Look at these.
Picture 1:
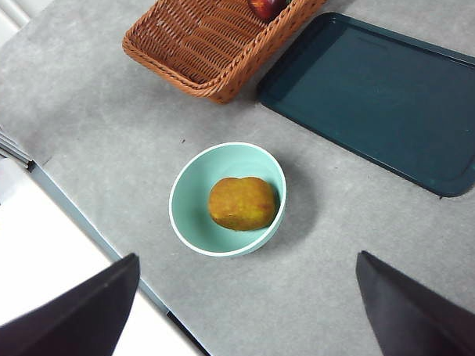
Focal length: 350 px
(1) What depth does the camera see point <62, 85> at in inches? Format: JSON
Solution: {"value_in": 22.6}
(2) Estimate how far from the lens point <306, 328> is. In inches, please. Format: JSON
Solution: {"value_in": 12.5}
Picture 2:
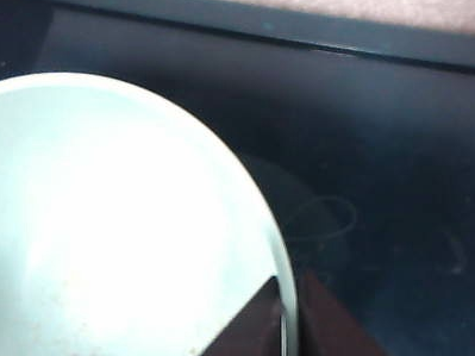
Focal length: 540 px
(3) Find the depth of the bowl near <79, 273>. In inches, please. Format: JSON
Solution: {"value_in": 6.8}
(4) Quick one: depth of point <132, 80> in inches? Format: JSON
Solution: {"value_in": 7.4}
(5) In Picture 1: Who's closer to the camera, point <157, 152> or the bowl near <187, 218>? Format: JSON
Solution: {"value": "bowl near <187, 218>"}
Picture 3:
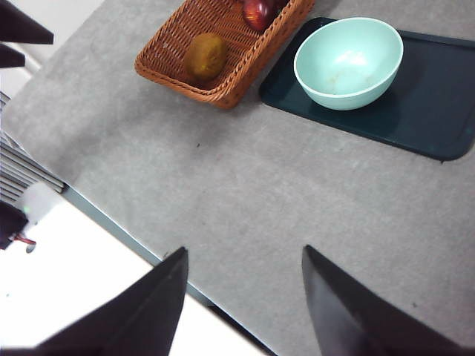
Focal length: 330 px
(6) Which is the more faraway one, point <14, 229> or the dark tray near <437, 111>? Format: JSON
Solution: {"value": "point <14, 229>"}
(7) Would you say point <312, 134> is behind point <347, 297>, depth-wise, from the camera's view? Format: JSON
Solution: {"value": true}
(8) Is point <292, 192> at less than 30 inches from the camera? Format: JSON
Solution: {"value": true}
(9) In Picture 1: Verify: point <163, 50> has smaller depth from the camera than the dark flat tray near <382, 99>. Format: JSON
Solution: {"value": false}
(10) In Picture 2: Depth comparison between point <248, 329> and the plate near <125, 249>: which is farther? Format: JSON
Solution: {"value": "plate near <125, 249>"}
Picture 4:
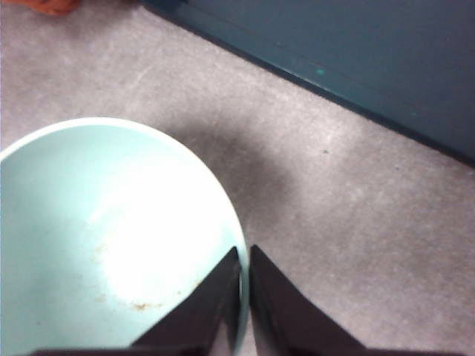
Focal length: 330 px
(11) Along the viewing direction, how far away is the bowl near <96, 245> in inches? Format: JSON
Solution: {"value_in": 6.6}
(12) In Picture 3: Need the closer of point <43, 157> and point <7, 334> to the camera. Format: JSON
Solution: {"value": "point <7, 334>"}
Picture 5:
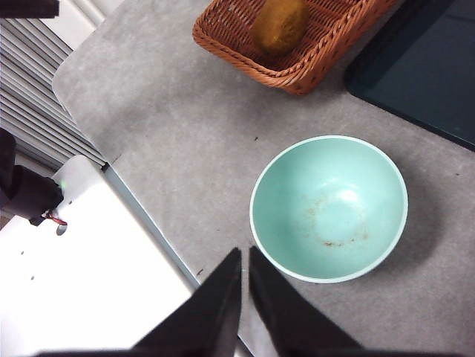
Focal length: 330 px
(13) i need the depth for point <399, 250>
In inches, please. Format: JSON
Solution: {"value_in": 10.6}
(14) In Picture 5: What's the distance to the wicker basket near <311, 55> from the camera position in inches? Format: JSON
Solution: {"value_in": 12.5}
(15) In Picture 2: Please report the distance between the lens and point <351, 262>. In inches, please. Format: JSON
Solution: {"value_in": 6.2}
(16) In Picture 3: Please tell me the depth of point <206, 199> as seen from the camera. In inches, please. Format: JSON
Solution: {"value_in": 16.8}
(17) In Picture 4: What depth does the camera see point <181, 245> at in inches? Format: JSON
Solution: {"value_in": 6.4}
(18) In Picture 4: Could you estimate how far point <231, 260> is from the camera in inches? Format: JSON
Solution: {"value_in": 4.2}
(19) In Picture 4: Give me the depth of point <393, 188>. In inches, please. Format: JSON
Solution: {"value_in": 6.2}
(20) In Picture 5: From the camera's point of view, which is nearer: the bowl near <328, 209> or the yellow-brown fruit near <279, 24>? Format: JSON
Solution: {"value": "bowl"}
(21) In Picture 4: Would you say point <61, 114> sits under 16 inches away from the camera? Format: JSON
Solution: {"value": true}
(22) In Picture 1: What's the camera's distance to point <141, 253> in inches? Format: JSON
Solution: {"value_in": 15.8}
